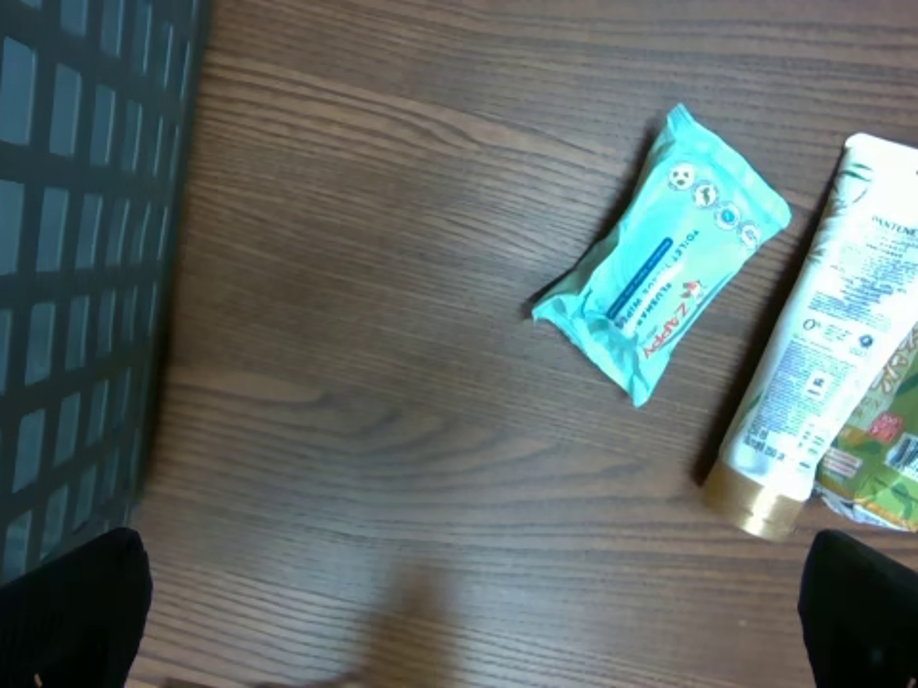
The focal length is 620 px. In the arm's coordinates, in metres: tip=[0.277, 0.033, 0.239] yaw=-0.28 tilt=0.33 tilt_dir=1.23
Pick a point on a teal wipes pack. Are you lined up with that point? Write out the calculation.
Teal wipes pack: pixel (706, 211)
Spot straight below the gripper: (454, 349)
Offset right in the picture ≈ 0.122 m
Offset up in the picture ≈ 0.074 m
Picture right, in the arm's axes = (cos(yaw), sin(yaw)) = (cos(-0.28), sin(-0.28)) = (0.961, -0.276)
Picture up, in the arm's axes = (-sin(yaw), cos(yaw)) = (0.276, 0.961)
Move = offset right · picture right + offset up · picture up = 0.122 · (0.961, -0.276) + 0.074 · (0.276, 0.961) = (0.138, 0.037) m
Target = tip + move = (0.277, 0.033) + (0.138, 0.037) = (0.415, 0.070) m
Distance to move = √(0.138² + 0.037²) = 0.143 m
Lined up (within 0.02 m)? 0.143 ≥ 0.02, so no
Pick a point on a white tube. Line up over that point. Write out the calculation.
White tube: pixel (915, 201)
Spot straight below the gripper: (454, 349)
Offset right in the picture ≈ 0.230 m
Offset up in the picture ≈ 0.081 m
Picture right, in the arm's axes = (cos(yaw), sin(yaw)) = (cos(-0.28), sin(-0.28)) = (0.961, -0.276)
Picture up, in the arm's axes = (-sin(yaw), cos(yaw)) = (0.276, 0.961)
Move = offset right · picture right + offset up · picture up = 0.230 · (0.961, -0.276) + 0.081 · (0.276, 0.961) = (0.243, 0.014) m
Target = tip + move = (0.277, 0.033) + (0.243, 0.014) = (0.520, 0.047) m
Distance to move = √(0.243² + 0.014²) = 0.243 m
Lined up to begin with (within 0.02 m)? 0.243 ≥ 0.02, so no
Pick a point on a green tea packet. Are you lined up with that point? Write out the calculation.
Green tea packet: pixel (880, 461)
Spot straight below the gripper: (454, 349)
Offset right in the picture ≈ 0.209 m
Offset up in the picture ≈ -0.047 m
Picture right, in the arm's axes = (cos(yaw), sin(yaw)) = (cos(-0.28), sin(-0.28)) = (0.961, -0.276)
Picture up, in the arm's axes = (-sin(yaw), cos(yaw)) = (0.276, 0.961)
Move = offset right · picture right + offset up · picture up = 0.209 · (0.961, -0.276) + (-0.047) · (0.276, 0.961) = (0.188, -0.103) m
Target = tip + move = (0.277, 0.033) + (0.188, -0.103) = (0.465, -0.070) m
Distance to move = √(0.188² + (-0.103)²) = 0.214 m
Lined up (within 0.02 m)? 0.214 ≥ 0.02, so no
